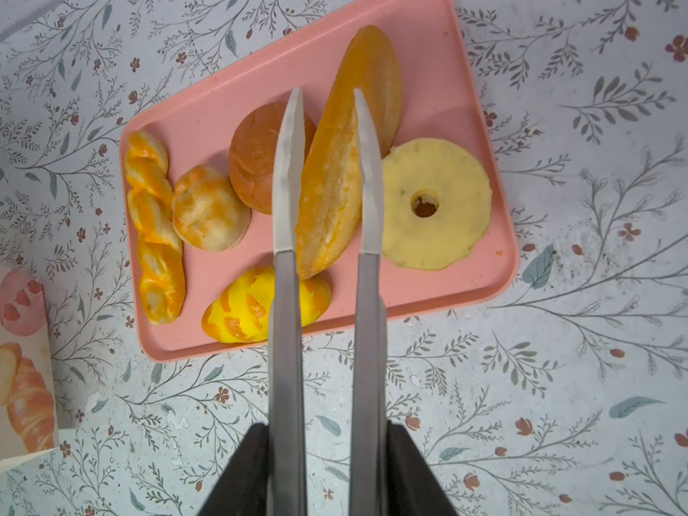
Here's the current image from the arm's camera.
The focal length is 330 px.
> What is the true 3D distance from point 628,324 to the long loaf at 329,191, in cm? No need to be exact. Don't use digits.
twenty-three centimetres
> What is the true 3D distance from point 265,119 to point 231,437, in cm? No need to be exact. Don't use digits.
twenty-nine centimetres
> What is the true 3D distance from point 567,413 to point 357,400, in cm? No need to be exact. Don't use digits.
twenty-three centimetres
> What is the true 3D distance from point 528,213 to point 466,385, in cm? No need to be exact. Don't use digits.
thirteen centimetres
